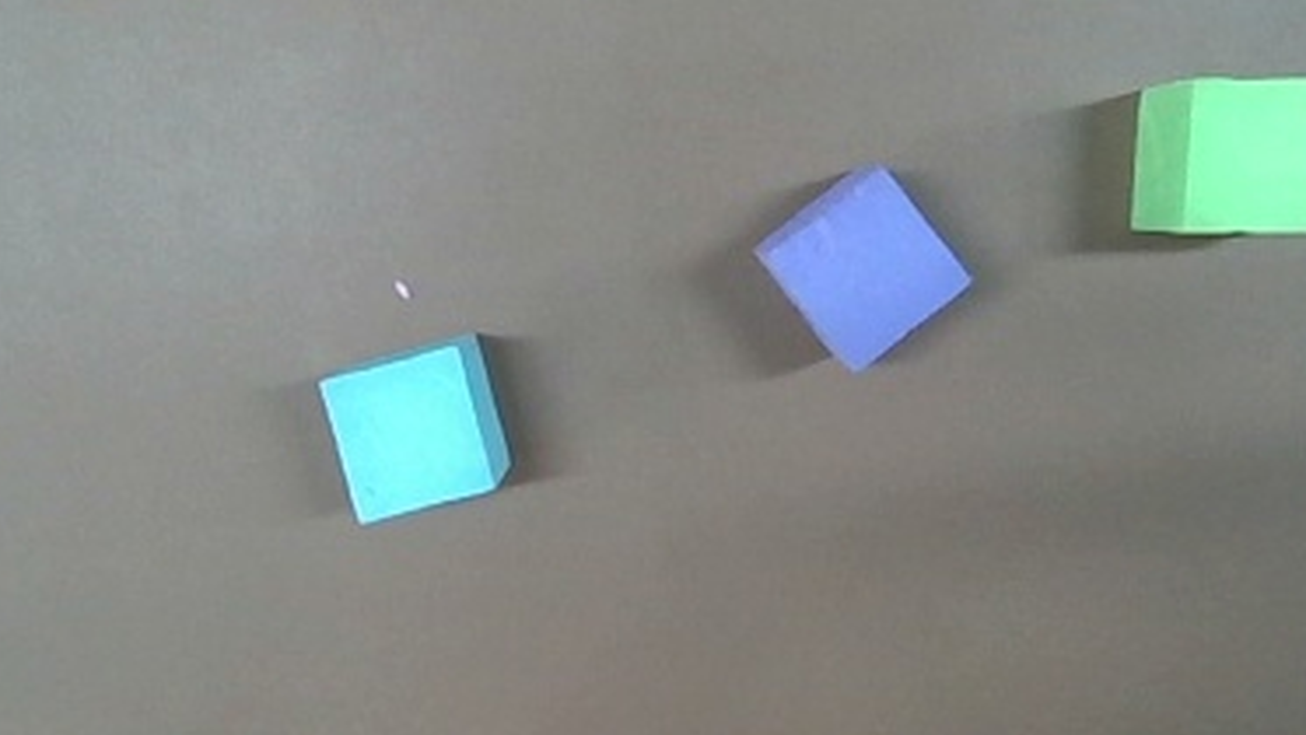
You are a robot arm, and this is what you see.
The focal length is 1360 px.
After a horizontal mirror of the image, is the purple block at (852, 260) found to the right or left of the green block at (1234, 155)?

right

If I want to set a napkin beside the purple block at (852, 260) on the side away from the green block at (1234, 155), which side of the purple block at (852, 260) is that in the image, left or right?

left

